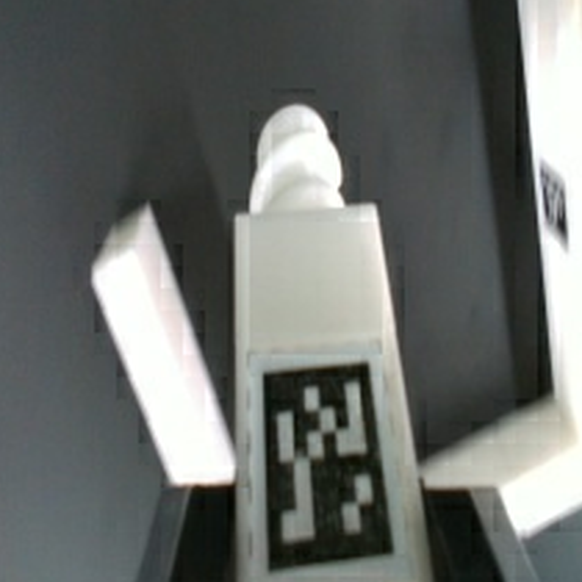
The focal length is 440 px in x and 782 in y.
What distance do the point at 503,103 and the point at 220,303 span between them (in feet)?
0.510

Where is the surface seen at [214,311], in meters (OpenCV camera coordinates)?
(-0.042, 0.006, 0.240)

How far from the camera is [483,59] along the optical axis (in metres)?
0.209

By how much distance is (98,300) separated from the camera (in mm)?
236

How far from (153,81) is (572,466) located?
24.7cm

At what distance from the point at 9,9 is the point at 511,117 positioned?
0.237 m

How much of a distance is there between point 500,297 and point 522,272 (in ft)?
0.044

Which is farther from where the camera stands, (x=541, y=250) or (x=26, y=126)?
(x=541, y=250)

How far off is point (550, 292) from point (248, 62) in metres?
0.176

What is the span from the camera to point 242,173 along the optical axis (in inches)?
8.66

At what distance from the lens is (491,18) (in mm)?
204

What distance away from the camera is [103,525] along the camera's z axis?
27.6 centimetres

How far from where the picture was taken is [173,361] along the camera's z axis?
216mm

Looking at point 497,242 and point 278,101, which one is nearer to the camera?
point 278,101

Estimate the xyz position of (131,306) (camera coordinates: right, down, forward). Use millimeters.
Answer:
(-75, 4, 208)

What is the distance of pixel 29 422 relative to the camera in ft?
0.833

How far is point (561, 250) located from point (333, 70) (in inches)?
4.89

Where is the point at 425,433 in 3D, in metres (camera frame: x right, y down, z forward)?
(0.082, 0.049, 0.266)

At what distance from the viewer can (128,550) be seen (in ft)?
0.923

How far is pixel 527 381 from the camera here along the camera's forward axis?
258mm

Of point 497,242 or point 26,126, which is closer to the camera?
point 26,126
